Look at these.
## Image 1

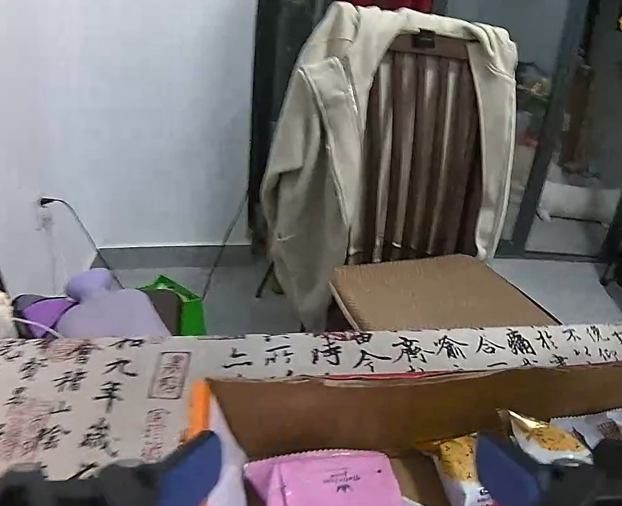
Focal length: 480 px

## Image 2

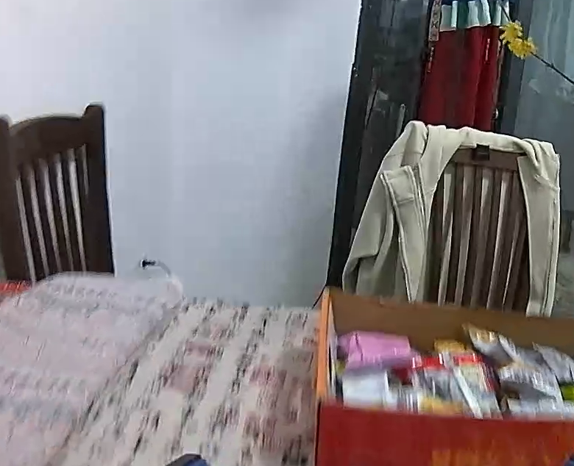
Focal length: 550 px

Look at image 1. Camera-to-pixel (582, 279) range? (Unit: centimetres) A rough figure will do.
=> Pixel (582, 279) appears at a camera distance of 185 centimetres.
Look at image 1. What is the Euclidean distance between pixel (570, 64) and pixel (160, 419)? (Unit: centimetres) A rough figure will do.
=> The 3D distance between pixel (570, 64) and pixel (160, 419) comes to 183 centimetres.
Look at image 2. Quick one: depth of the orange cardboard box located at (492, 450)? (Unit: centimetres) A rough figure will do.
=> The estimated depth of the orange cardboard box located at (492, 450) from the camera is 35 centimetres.
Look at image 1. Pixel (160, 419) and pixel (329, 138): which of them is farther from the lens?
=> Given pixel (160, 419) and pixel (329, 138), the farther one from the lens is pixel (329, 138).
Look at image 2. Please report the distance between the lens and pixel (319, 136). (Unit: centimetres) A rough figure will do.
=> The range from the camera to pixel (319, 136) is 184 centimetres.
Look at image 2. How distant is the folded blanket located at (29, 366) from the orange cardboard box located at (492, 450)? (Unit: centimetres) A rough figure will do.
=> Straight-line distance, the orange cardboard box located at (492, 450) to the folded blanket located at (29, 366): 42 centimetres.
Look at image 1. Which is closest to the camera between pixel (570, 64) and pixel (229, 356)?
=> Between pixel (570, 64) and pixel (229, 356), the one closer to the camera is pixel (229, 356).
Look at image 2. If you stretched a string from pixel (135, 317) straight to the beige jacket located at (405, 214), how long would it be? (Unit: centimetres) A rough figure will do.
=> The vector from pixel (135, 317) to the beige jacket located at (405, 214) has a length of 78 centimetres.
